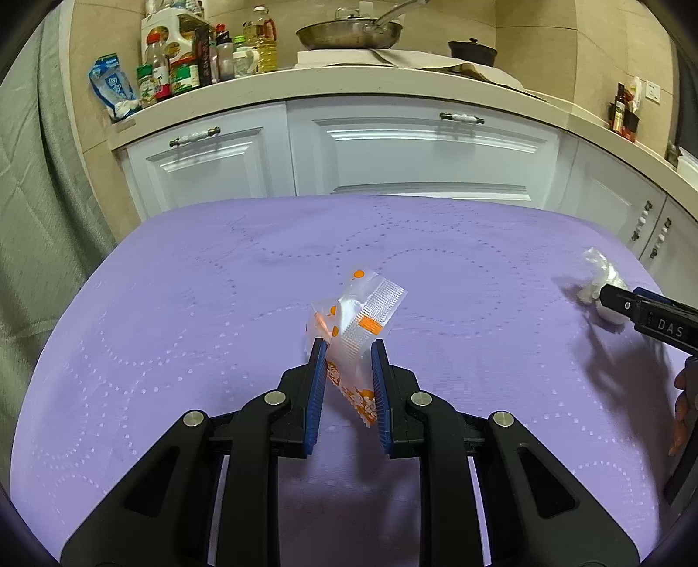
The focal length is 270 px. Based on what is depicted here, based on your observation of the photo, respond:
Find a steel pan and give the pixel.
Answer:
(349, 32)

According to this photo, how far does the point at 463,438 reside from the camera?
6.0 cm

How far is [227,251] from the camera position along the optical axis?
24.4cm

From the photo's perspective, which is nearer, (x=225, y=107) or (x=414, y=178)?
(x=225, y=107)

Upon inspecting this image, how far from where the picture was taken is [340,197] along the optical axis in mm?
318

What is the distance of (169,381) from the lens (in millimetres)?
141

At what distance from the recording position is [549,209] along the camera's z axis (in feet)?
2.330

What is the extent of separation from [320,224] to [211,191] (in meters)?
0.406

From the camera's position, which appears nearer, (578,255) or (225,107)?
(578,255)

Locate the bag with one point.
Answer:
(600, 272)

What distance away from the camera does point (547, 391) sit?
0.424ft

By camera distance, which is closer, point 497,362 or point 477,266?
point 497,362

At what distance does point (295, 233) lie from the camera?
10.27 inches

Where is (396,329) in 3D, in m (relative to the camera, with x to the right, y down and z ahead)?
(0.031, 0.031, 0.175)

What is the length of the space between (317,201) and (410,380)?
0.865ft

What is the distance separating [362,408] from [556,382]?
13.4 centimetres

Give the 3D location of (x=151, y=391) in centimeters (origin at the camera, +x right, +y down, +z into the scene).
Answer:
(-13.5, 7.4, 13.4)

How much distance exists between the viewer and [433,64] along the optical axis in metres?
0.454

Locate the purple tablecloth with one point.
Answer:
(174, 305)

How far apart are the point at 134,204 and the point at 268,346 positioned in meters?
0.627
